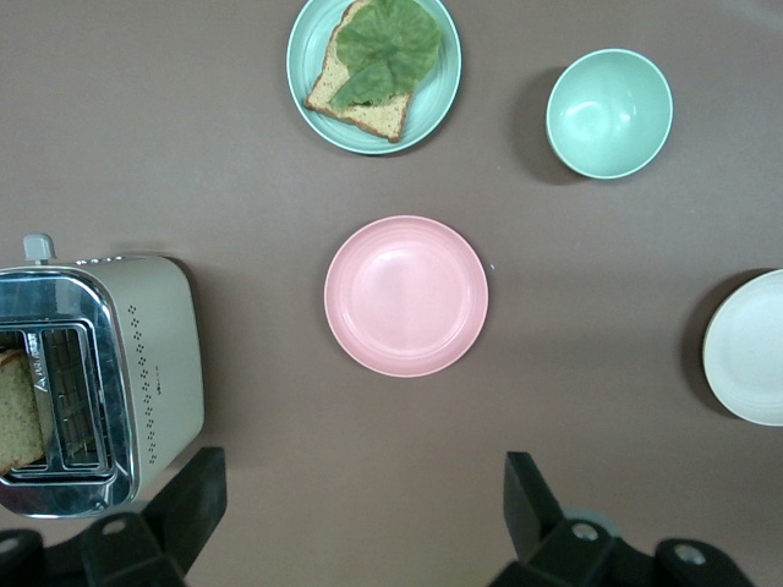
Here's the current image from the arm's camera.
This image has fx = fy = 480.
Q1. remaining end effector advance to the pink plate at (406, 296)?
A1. Still 44 centimetres.

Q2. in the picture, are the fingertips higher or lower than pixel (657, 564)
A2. The fingertips are higher in the picture.

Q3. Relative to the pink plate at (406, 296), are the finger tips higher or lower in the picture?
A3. The finger tips are lower in the picture.

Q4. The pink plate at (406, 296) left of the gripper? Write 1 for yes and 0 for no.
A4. 0

